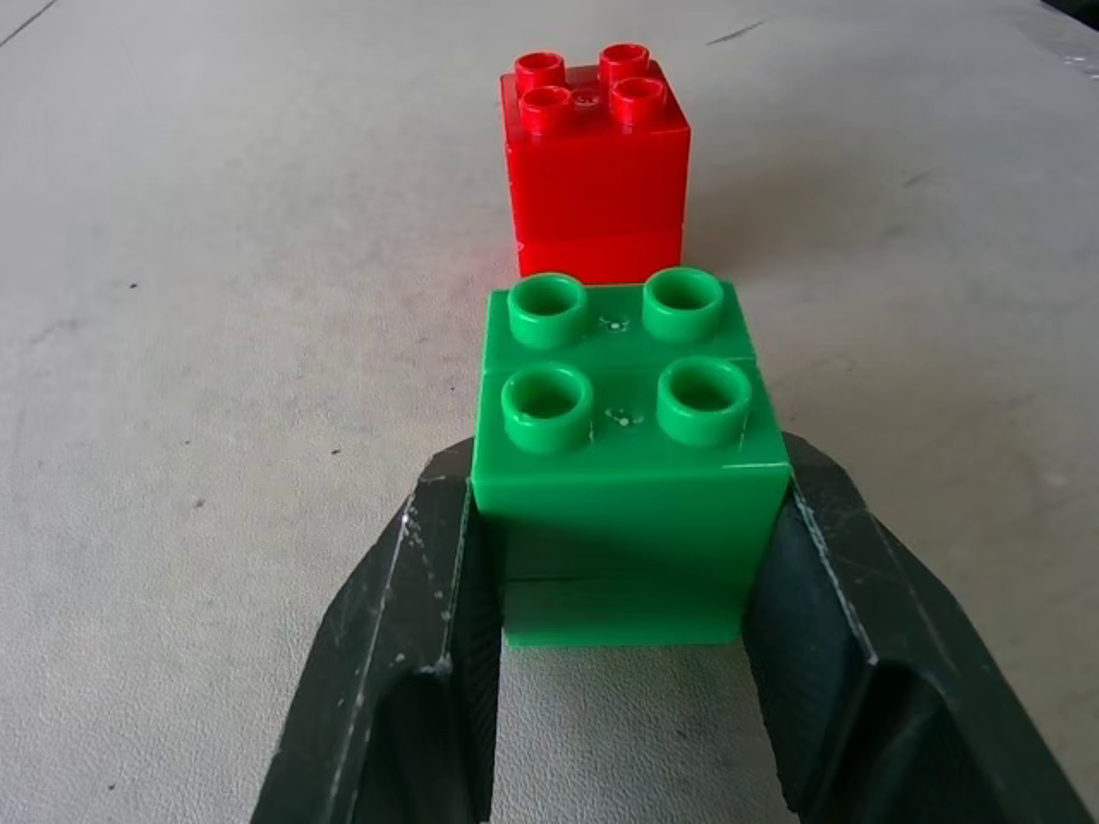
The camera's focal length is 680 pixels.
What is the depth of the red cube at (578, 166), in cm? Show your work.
Real span ≈ 3.0 cm
Edges: (506, 172), (690, 158)
Span in pixels = √((690 - 506)² + (172 - 158)²) = 185 px
Depth = focal length · real span / span in pixels = 680 · 3.0 / 185 = 11.0 cm
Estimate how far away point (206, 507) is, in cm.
11.1
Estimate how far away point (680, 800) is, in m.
0.076
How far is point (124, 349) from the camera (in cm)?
13.9
